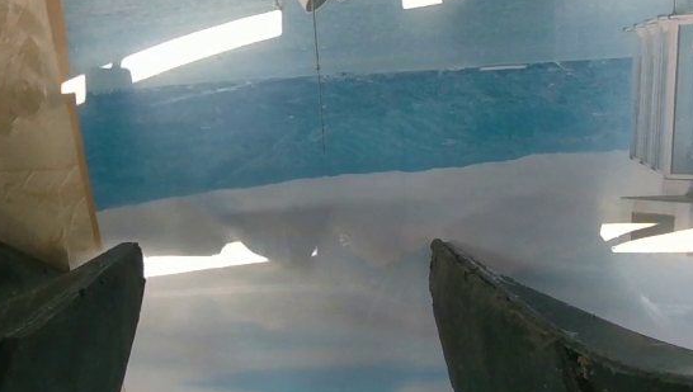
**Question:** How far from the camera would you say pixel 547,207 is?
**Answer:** 14.7 centimetres

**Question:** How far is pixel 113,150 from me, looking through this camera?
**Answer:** 17.7 centimetres

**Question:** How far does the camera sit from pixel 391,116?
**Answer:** 15.0 centimetres

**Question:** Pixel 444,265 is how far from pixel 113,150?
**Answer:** 11.3 centimetres

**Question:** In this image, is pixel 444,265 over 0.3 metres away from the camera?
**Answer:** nope

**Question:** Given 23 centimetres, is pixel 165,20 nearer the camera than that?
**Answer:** yep

